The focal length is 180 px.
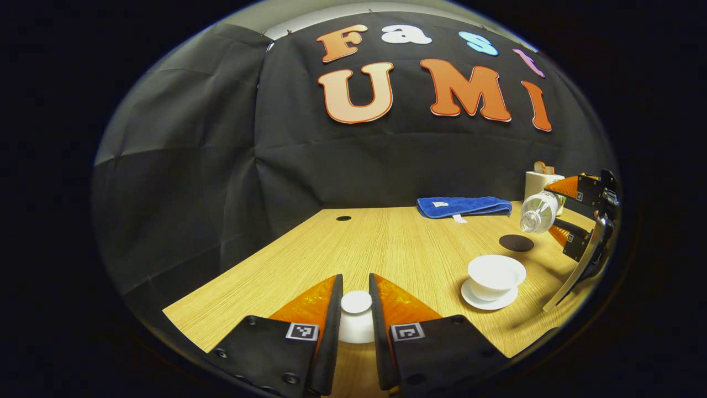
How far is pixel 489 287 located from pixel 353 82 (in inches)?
31.12

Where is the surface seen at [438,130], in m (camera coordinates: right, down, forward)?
(0.316, -0.306, 0.559)

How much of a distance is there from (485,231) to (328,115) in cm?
71.0

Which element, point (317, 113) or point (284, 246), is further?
point (317, 113)

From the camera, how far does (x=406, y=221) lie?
22.34 inches

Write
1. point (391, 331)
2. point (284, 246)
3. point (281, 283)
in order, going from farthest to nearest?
point (284, 246)
point (281, 283)
point (391, 331)

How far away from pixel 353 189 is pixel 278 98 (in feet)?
1.87

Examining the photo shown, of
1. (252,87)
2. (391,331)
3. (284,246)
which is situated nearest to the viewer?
(391,331)

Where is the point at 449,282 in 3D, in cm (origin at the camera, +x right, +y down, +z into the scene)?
(15.8, 15.0, 23.4)

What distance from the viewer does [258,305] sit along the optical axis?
0.627ft

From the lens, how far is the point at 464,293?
0.601 ft

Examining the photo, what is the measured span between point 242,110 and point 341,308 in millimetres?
786

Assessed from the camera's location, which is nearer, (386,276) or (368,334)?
(368,334)

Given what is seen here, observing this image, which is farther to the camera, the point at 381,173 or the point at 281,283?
the point at 381,173

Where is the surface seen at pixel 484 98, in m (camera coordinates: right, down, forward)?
(0.502, -0.459, 0.423)

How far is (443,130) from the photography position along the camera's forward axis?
55.3cm

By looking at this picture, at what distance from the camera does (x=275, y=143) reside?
649 millimetres

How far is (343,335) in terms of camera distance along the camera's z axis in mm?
75

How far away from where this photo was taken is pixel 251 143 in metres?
0.60

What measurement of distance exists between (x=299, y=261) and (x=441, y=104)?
2.414 ft

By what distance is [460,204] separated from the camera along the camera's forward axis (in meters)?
0.56

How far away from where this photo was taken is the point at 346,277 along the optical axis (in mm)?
283

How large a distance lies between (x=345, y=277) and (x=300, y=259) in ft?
0.40
